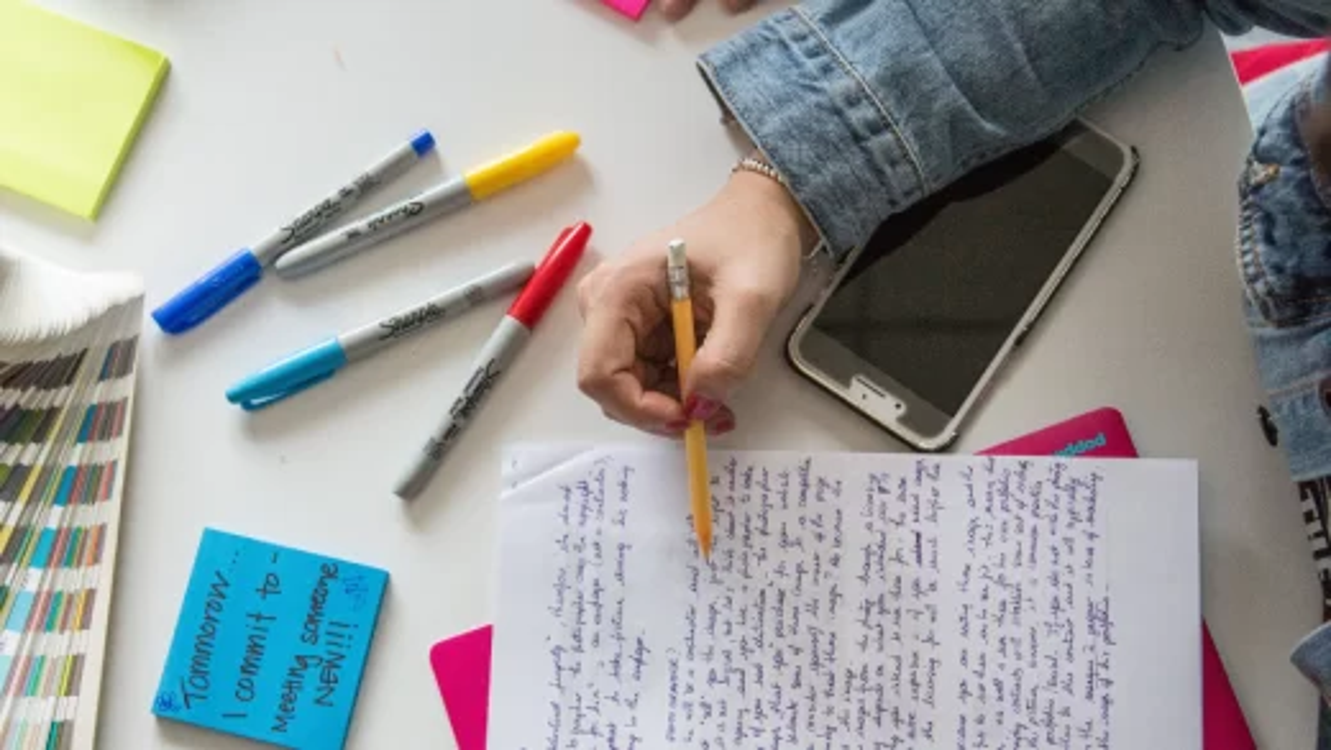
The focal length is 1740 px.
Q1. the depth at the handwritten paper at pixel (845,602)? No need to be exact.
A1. 70 centimeters

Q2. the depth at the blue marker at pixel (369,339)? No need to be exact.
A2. 73 centimeters

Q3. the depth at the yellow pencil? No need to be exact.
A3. 70 centimeters

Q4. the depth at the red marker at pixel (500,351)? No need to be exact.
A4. 72 centimeters

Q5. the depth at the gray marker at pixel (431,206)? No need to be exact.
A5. 74 centimeters

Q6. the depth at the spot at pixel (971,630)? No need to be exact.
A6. 69 centimeters

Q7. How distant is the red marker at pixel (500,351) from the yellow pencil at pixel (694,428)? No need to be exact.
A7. 9 centimeters

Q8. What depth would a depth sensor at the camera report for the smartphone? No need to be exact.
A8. 71 centimeters

